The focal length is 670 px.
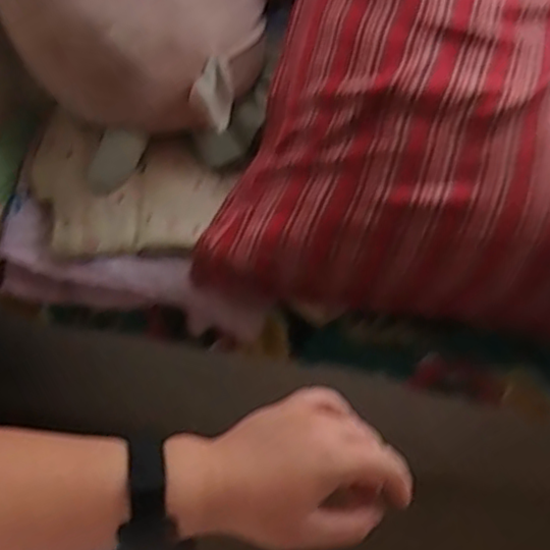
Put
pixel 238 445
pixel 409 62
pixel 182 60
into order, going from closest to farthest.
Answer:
pixel 238 445
pixel 409 62
pixel 182 60

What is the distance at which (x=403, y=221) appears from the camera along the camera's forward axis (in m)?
0.62

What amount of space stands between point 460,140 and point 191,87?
0.27 meters

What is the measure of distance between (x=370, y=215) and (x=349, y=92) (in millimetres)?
117

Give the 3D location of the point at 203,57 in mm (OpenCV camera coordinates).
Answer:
(-76, -230, 689)

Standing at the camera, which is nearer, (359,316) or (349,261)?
(349,261)

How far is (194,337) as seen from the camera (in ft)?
2.46

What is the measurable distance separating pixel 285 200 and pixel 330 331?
0.16m

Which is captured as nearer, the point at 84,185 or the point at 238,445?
the point at 238,445

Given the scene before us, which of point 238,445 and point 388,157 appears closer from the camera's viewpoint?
point 238,445

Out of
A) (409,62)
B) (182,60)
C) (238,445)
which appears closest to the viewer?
(238,445)

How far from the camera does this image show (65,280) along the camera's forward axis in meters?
0.71

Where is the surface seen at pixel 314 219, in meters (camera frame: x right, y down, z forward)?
(0.036, -0.053, 0.638)

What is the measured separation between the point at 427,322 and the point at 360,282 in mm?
99

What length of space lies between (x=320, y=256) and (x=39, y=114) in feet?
1.23

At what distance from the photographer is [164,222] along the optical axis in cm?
69.3

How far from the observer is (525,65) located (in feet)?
2.05

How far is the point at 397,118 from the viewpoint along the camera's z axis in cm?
61.2

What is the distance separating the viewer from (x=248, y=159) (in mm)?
735

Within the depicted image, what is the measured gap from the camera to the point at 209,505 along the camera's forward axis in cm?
41.3

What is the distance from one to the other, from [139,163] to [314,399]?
34.7cm

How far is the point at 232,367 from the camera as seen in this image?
772 mm

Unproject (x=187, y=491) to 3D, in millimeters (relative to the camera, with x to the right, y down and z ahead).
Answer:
(-53, 128, 413)
